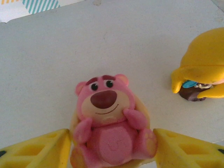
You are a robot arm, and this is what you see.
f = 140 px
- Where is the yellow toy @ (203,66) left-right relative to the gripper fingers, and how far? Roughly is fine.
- Just about 0.05 metres to the right.
